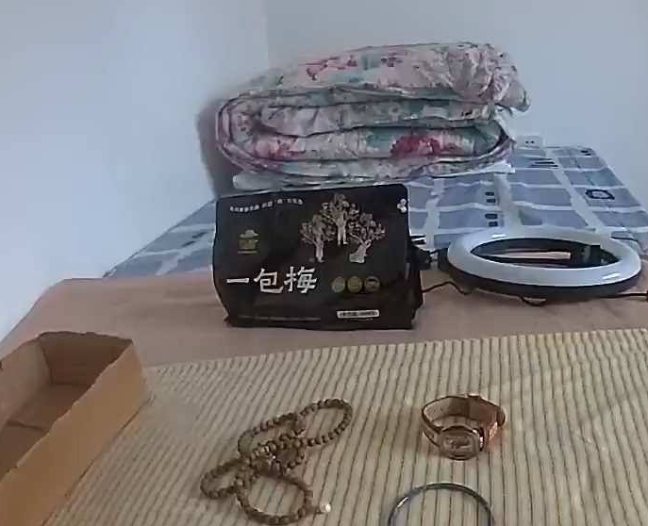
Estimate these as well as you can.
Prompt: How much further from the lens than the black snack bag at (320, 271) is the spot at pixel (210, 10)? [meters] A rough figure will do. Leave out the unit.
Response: 0.8

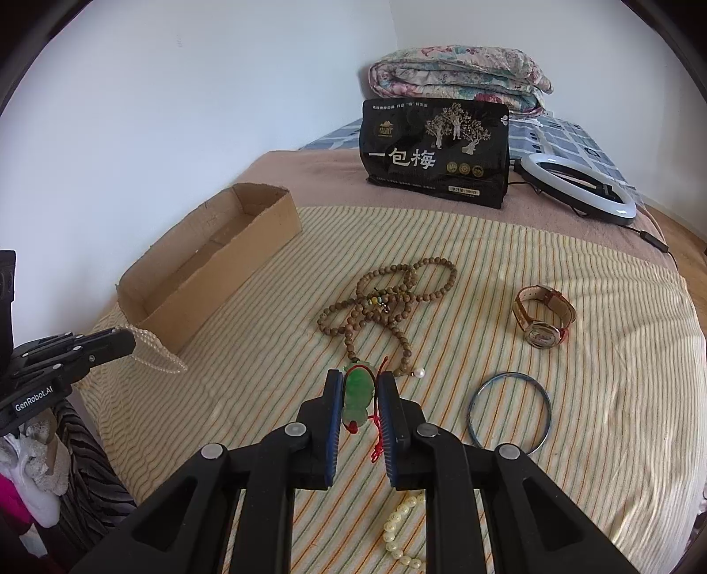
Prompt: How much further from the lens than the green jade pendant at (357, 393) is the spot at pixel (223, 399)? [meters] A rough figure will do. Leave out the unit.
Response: 0.1

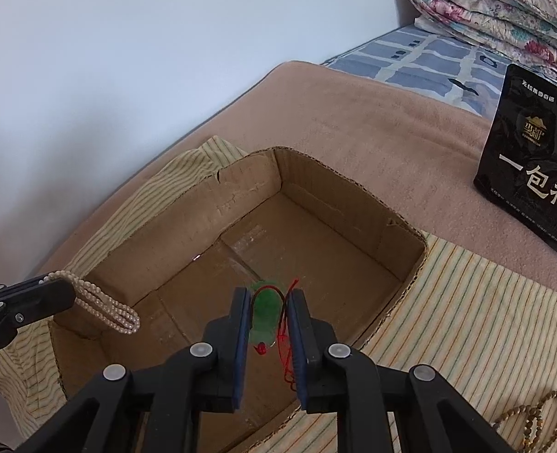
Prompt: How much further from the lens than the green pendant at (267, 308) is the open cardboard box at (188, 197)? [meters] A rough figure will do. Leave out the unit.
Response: 0.1

